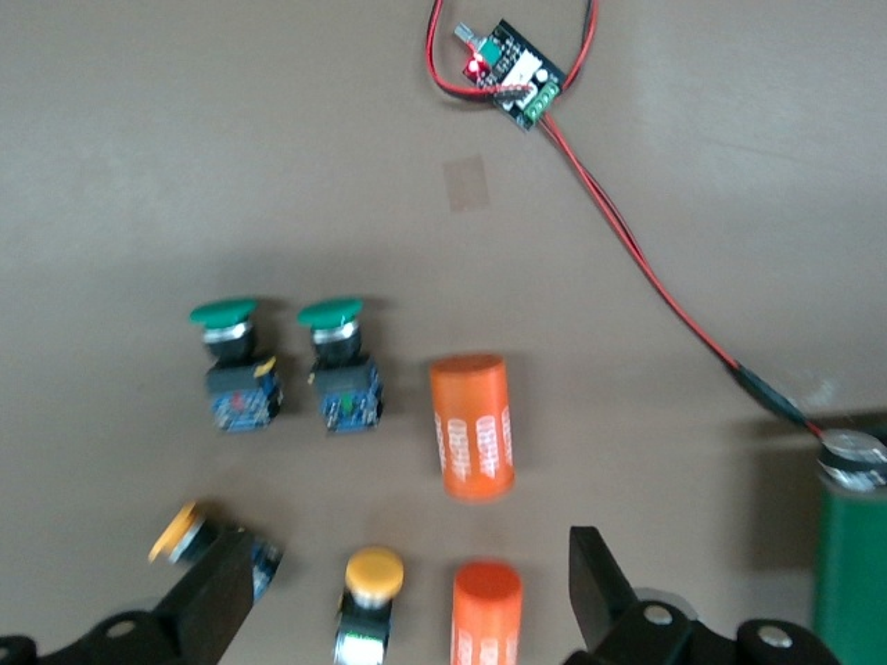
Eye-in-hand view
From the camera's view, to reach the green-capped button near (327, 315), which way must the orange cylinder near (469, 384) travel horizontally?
Left.
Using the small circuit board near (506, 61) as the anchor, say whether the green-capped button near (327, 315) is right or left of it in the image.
Left.
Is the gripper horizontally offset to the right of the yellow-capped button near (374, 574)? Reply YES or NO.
YES.
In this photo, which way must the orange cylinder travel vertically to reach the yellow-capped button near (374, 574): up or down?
Down.
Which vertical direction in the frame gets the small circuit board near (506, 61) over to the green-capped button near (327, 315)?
Down.
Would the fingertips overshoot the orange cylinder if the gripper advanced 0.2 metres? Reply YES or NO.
YES.
